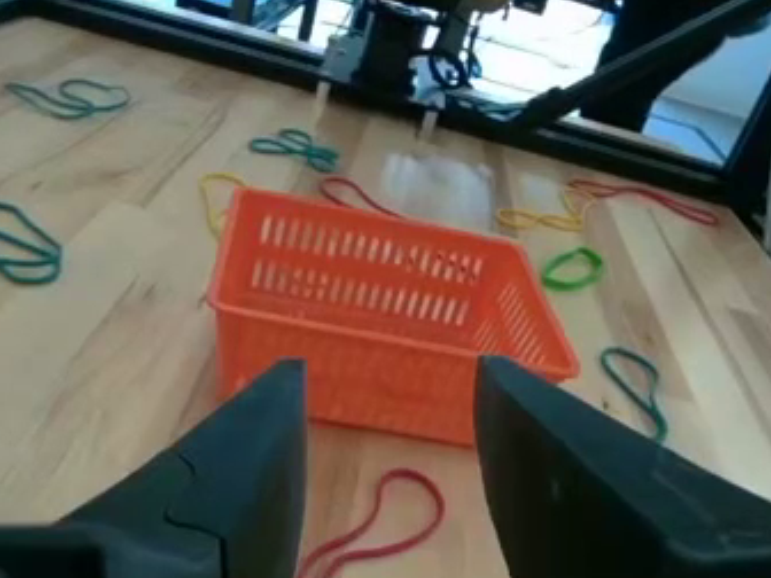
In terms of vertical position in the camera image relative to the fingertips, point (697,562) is further down.
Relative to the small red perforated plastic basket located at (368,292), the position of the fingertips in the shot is lower.
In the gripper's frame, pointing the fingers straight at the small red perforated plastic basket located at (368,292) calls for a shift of 0.009 m to the right and 0.095 m down.
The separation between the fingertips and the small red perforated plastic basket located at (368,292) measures 0.288 m.
